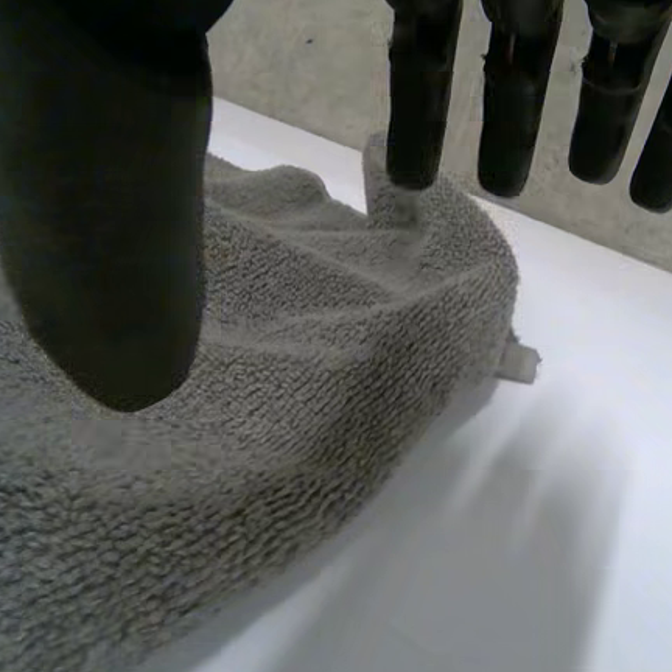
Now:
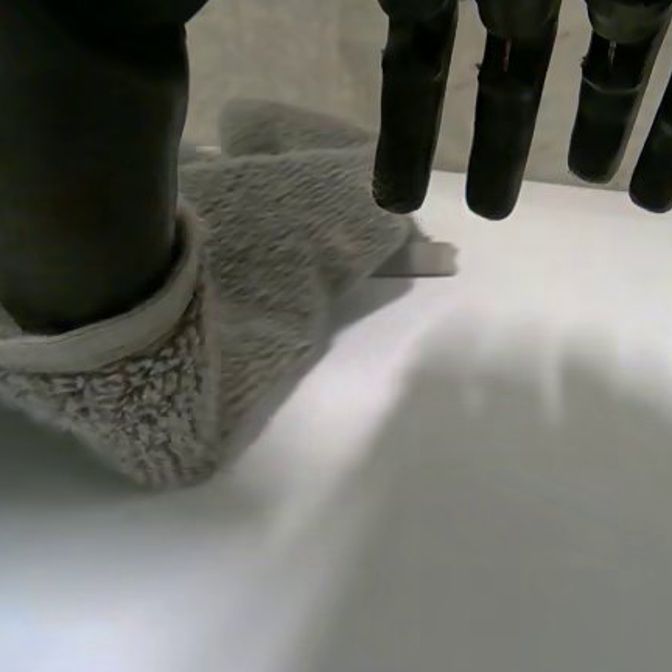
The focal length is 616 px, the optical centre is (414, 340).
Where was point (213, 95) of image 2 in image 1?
[348, 95]
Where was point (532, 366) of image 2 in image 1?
[574, 483]
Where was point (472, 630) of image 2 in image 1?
out of view
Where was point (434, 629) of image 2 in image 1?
out of view
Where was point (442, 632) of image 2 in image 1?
out of view
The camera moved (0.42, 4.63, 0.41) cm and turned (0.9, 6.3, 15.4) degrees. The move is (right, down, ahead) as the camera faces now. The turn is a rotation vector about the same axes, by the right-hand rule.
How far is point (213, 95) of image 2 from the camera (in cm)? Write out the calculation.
Match in image 1: (348, 95)
Lens distortion: small
Without the rotation = (348, 95) rotated by (-0.9, -6.3, -15.4) degrees = (217, 136)
Shift in y = 136 − 95 = 41 px
Pixels from centre = 136 − 340 = -204 px
Depth = (focal length × move down − pixels from centre × move ahead) ÷ shift = (616 × 4.63 − (-204) × 0.41) ÷ 41 = (2852.08 − (-83.64)) ÷ 41 = 2935.72 ÷ 41 = 71.6 cm
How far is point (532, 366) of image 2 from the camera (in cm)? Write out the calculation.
Match in image 1: (574, 483)
Lens distortion: small
Without the rotation = (574, 483) rotated by (-0.9, -6.3, -15.4) degrees = (537, 452)
Shift in y = 452 − 366 = 86 px
Pixels from centre = 452 − 340 = 112 px
Depth = (focal length × move down − pixels from centre × move ahead) ÷ shift = (616 × 4.63 − 112 × 0.41) ÷ 86 = (2852.08 − 45.92) ÷ 86 = 2806.16 ÷ 86 = 32.6 cm
